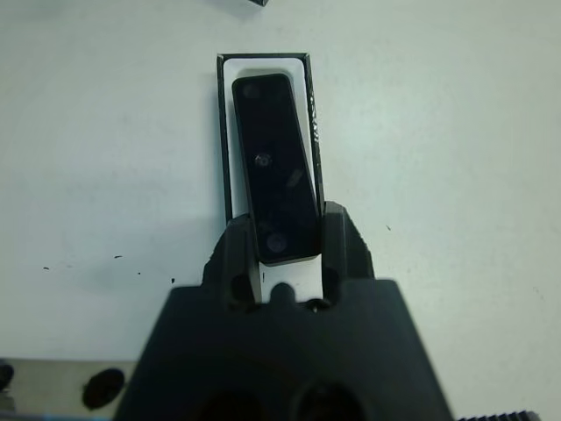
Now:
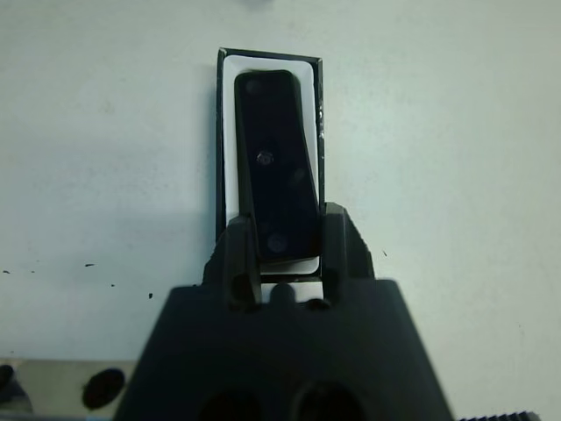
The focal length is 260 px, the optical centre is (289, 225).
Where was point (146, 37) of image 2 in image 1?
[152, 52]
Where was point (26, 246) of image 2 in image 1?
[59, 246]
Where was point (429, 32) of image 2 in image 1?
[413, 18]
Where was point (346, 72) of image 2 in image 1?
[336, 63]
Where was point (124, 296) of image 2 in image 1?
[149, 285]
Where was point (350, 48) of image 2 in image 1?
[338, 42]
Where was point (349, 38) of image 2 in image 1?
[336, 32]
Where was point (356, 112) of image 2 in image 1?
[349, 99]
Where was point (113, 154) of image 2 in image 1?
[131, 158]
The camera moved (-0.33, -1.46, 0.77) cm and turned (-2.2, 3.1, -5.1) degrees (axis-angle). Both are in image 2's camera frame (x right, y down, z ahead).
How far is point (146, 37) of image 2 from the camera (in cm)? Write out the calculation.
In image 1: (152, 52)
Lens distortion: small
With the camera's turn undone = (152, 52) rotated by (2.2, -3.1, 5.1) degrees = (147, 19)
Disparity in y = 19 − 37 = -18 px
Pixels from centre = 19 − 225 = -206 px
Depth = (focal length × move down − pixels from centre × move ahead) / disparity = (260 × (-1.46) − (-206) × 0.77) / (-18) = (-379.6 − (-158.62)) / (-18) = -220.98 / (-18) = 12.3 cm
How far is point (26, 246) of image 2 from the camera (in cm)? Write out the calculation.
In image 1: (59, 246)
Lens distortion: too large to triangulate
Depth by eye ≈ 11.6 cm
